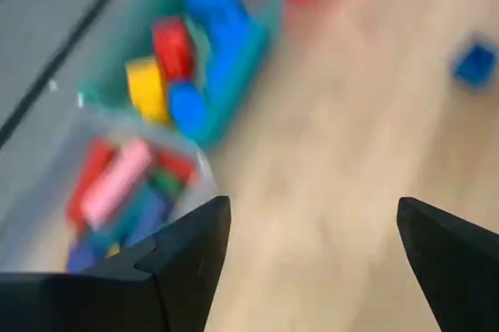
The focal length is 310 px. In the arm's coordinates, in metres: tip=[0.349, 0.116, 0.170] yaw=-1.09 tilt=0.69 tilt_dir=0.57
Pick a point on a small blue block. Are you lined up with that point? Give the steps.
Small blue block: at (476, 63)
Going straight down, the gripper lands at: (313, 248)
Error right in the picture: about 0.153 m
Error up in the picture: about 0.158 m
Picture right, in the arm's axes = (cos(yaw), sin(yaw)) = (cos(-1.09), sin(-1.09)) = (0.462, -0.887)
Picture up, in the arm's axes = (-sin(yaw), cos(yaw)) = (0.887, 0.462)
Move = error right * picture right + error up * picture up = 0.153 * (0.462, -0.887) + 0.158 * (0.887, 0.462) = (0.211, -0.063) m
Goal = tip + move = (0.349, 0.116) + (0.211, -0.063) = (0.560, 0.053) m
Length of the move = sqrt(0.211^2 + (-0.063)^2) = 0.220 m
Lined up (within 0.02 m)? 0.220 >= 0.02, so no
